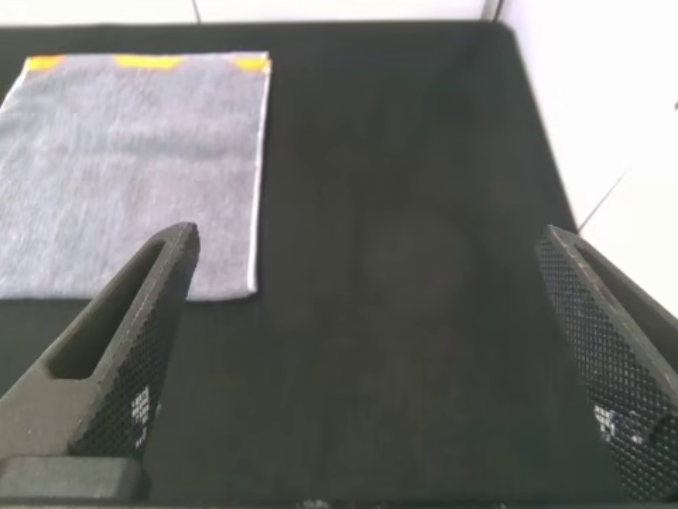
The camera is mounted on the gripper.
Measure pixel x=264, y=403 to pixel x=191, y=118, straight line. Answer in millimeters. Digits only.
340
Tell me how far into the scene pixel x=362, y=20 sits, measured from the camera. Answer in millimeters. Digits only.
642
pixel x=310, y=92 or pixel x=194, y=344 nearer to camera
pixel x=194, y=344
